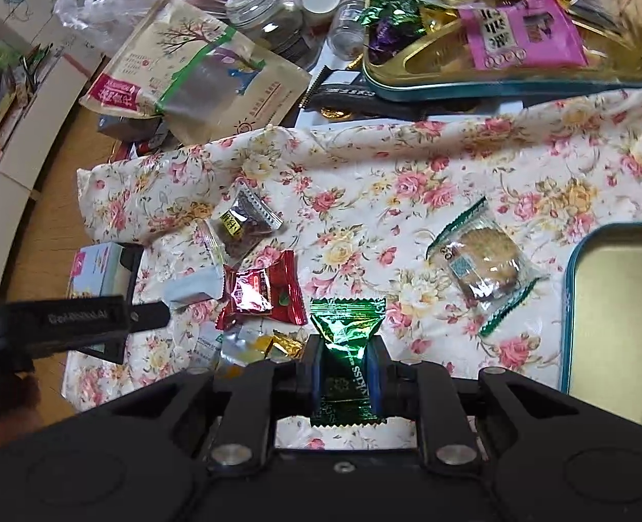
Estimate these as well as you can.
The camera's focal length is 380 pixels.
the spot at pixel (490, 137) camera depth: 0.28 meters
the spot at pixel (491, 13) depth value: 0.25 meters
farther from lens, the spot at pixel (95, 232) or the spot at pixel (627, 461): The spot at pixel (95, 232)
